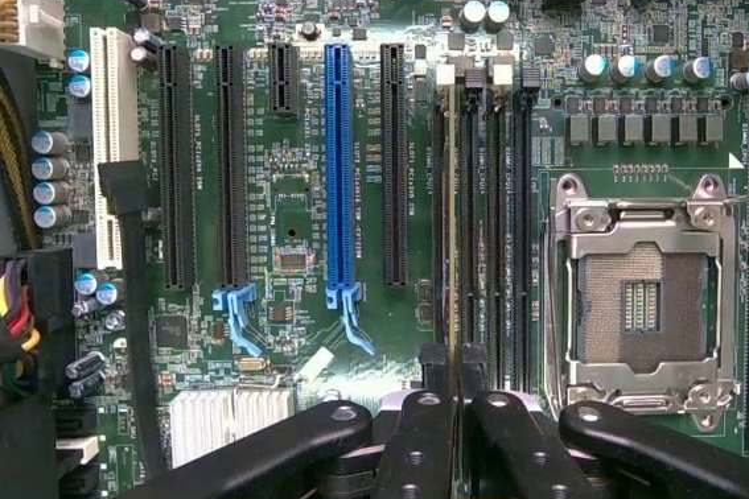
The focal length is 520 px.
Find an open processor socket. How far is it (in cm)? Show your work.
Position in the image: (645, 300)
Endpoints: (544, 302), (733, 302)
Apparent size = 733 - 544 = 189 px
Physical size ≈ 7.6 cm
Distance from the camera = focal length × physical size / apparent size = 520 × 7.6 / 189 = 20.9 cm
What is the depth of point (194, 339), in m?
0.202
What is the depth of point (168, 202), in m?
0.194
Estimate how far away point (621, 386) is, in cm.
20.2
